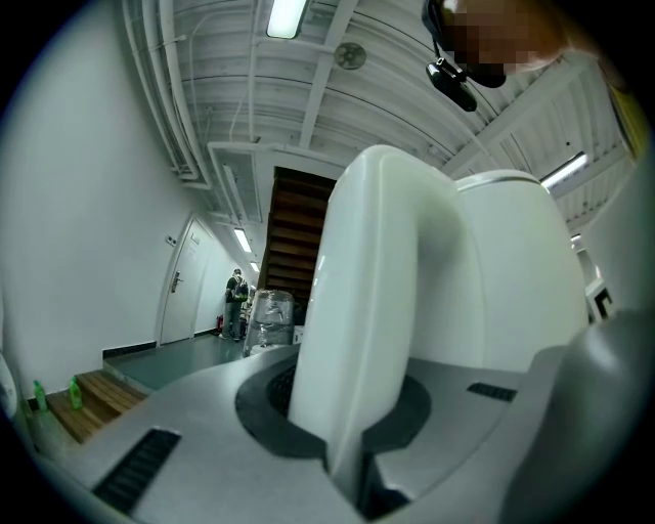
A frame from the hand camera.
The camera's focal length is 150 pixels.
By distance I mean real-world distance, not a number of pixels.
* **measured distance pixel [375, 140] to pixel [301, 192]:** 1.17 m
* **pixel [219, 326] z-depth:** 3.74 m
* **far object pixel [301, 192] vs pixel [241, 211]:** Pixel [241, 211]
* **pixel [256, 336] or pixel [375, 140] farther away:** Pixel [256, 336]
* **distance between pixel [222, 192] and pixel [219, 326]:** 3.71 m
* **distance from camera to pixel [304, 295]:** 3.15 m
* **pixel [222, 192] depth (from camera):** 2.07 m
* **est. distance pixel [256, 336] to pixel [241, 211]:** 2.04 m
